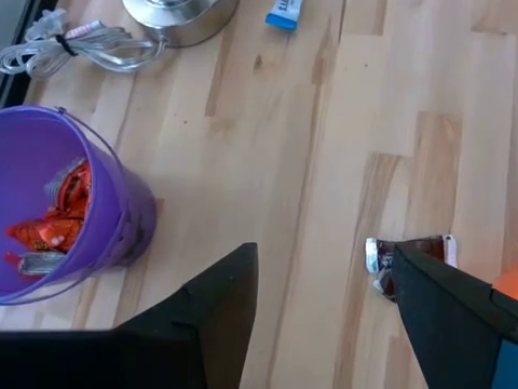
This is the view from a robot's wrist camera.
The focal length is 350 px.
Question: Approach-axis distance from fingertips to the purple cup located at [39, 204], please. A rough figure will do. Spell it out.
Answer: twenty-two centimetres

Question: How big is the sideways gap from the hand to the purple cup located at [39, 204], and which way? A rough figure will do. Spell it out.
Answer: twenty-six centimetres to the left

